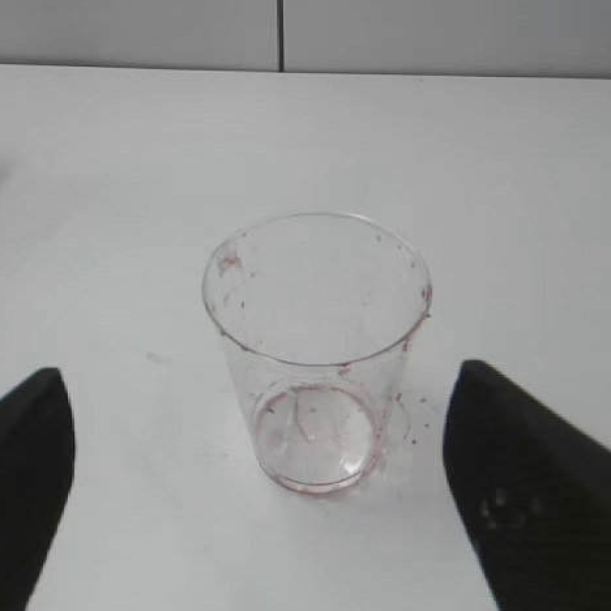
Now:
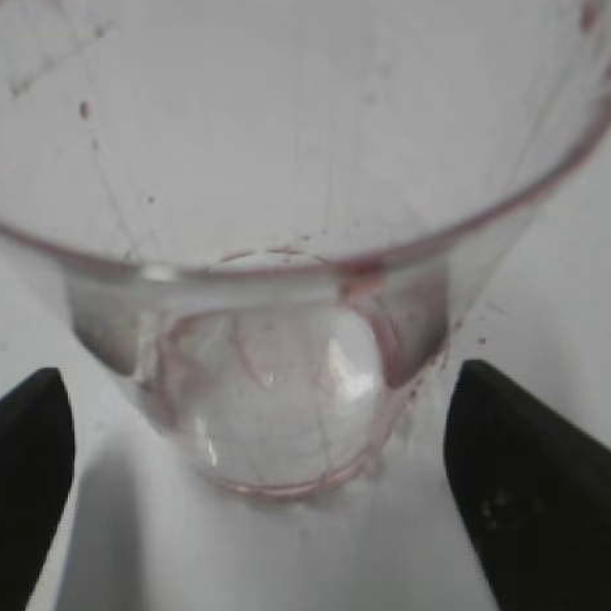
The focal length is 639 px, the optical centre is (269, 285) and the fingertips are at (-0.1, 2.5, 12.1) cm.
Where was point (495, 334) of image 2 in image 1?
[433, 421]
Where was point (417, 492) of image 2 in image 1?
[387, 498]
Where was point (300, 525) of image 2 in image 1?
[327, 509]
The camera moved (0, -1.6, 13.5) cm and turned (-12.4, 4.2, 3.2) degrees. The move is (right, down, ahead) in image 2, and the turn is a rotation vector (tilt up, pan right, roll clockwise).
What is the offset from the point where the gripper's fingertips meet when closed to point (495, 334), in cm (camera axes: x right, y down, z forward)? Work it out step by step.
Same point in image 1: (433, 421)
Lens distortion: small
Corrected for the turn = (433, 421) rotated by (12.4, -4.2, -3.2) degrees = (384, 272)
Shift in x = 384 - 495 = -111 px
Pixels from centre = 384 - 269 = 115 px
Depth = (focal length * move right - pixels from centre * move ahead) / shift = (639 * 0 - 115 * 13.5) / (-111) = (0 - 1552.5) / (-111) = -1552.5 / (-111) = 14.0 cm
Right of the camera = (x - centre x) * depth / focal length = (495 - 269) * 14.0 / 639 = 5.0 cm
Down from the camera = (y - centre y) * depth / focal length = (334 - 285) * 14.0 / 639 = 1.1 cm
From the fingertips = (right, down, depth) - fingertips = (5.0, 1.1, 14.0) - (-0.1, 2.5, 12.1) = (5.1, -1.4, 1.9) cm
Is that point where the fingertips would close? no
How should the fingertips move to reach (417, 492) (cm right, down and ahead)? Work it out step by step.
Same point in image 1: (387, 498)
Lens distortion: small
Corrected for the turn = (387, 498) rotated by (12.4, -4.2, -3.2) degrees = (342, 346)
Shift in y = 346 - 492 = -146 px
Pixels from centre = 346 - 285 = 61 px
Depth = (focal length * move down - pixels from centre * move ahead) / shift = (639 * (-1.6) - 61 * 13.5) / (-146) = (-1022.4 - 823.5) / (-146) = -1845.9 / (-146) = 12.6 cm
Right of the camera = (x - centre x) * depth / focal length = (417 - 269) * 12.6 / 639 = 2.9 cm
Down from the camera = (y - centre y) * depth / focal length = (492 - 285) * 12.6 / 639 = 4.1 cm
From the fingertips = (right, down, depth) - fingertips = (2.9, 4.1, 12.6) - (-0.1, 2.5, 12.1) = (3.0, 1.6, 0.5) cm
Is that point where the fingertips would close? maybe
